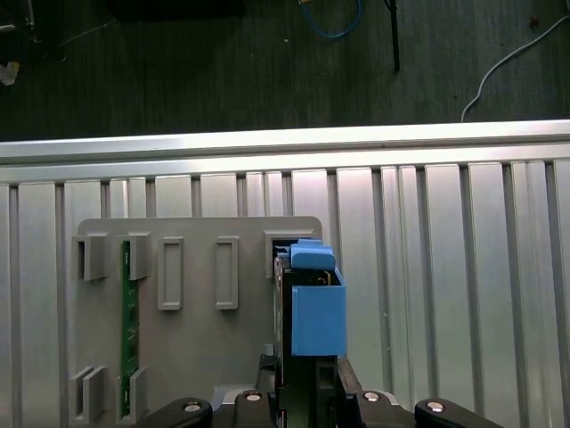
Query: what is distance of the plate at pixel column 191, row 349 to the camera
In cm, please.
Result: 29.2
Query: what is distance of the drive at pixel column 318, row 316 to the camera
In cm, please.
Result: 11.5
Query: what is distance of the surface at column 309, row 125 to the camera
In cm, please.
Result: 114.3
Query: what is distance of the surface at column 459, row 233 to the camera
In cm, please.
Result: 31.1
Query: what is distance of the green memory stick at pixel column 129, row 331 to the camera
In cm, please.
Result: 27.4
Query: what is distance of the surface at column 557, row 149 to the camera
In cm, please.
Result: 31.5
